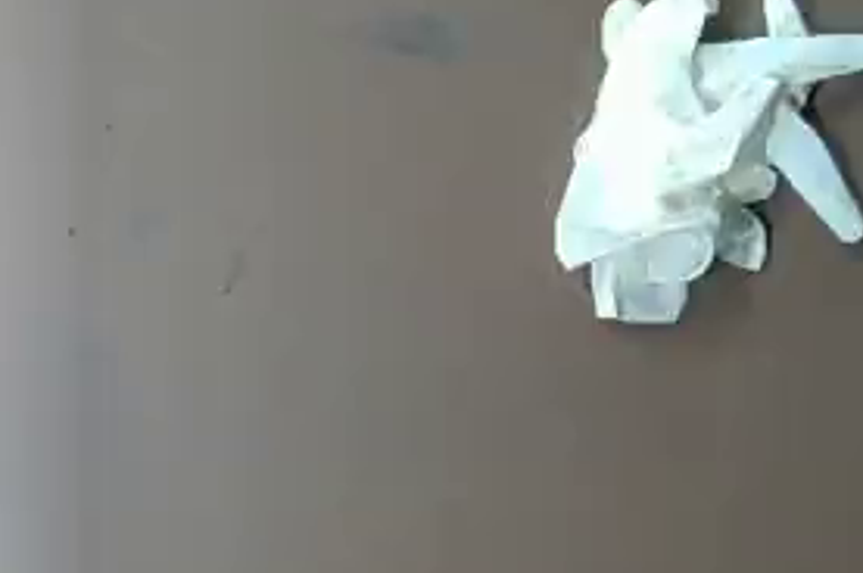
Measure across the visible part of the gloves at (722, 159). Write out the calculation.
Actual span ~ 13.1 cm
Opposite edges: (581, 132), (850, 184)
Span in the image = sqrt((850 - 581)**2 + (184 - 132)**2) = 274 px
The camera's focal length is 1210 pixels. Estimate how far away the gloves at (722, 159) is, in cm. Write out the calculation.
Distance from the camera = focal length * actual span / span in the image = 1210 * 13.1 / 274 = 57.9 cm
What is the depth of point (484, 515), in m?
0.61
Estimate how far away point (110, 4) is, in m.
0.60
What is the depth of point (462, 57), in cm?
59.2
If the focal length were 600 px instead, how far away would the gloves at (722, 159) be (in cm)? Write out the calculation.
Distance from the camera = focal length * actual span / span in the image = 600 * 13.1 / 274 = 28.7 cm
